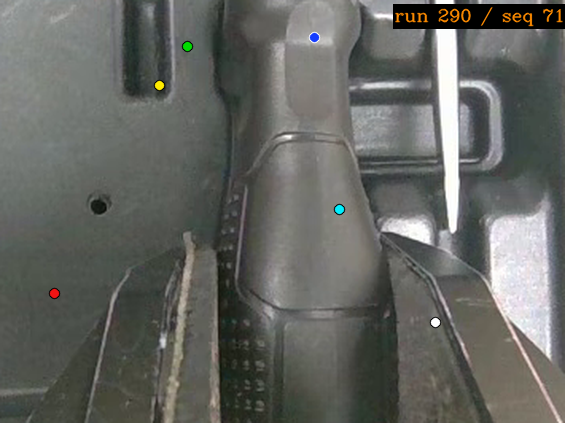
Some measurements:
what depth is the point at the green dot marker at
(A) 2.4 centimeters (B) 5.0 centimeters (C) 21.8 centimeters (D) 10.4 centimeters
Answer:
(D)
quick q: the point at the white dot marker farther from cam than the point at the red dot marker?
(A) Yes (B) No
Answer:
(B)
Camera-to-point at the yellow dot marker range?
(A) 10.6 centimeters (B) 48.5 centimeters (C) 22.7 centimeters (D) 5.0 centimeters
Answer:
(A)
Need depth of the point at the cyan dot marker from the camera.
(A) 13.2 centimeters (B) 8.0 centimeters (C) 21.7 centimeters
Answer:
(B)
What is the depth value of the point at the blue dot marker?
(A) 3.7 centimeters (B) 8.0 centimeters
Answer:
(B)
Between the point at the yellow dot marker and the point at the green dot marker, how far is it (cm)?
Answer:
0.8 centimeters
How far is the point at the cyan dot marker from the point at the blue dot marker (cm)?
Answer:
2.2 centimeters
